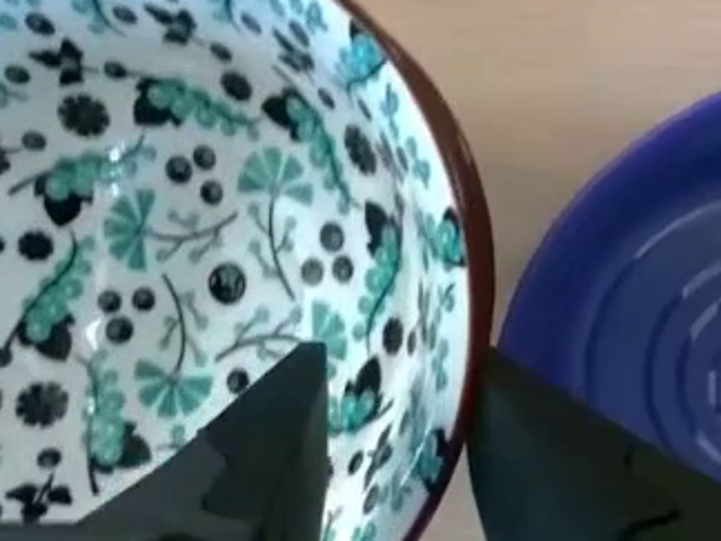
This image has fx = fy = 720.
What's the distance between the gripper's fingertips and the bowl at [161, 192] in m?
0.083 meters

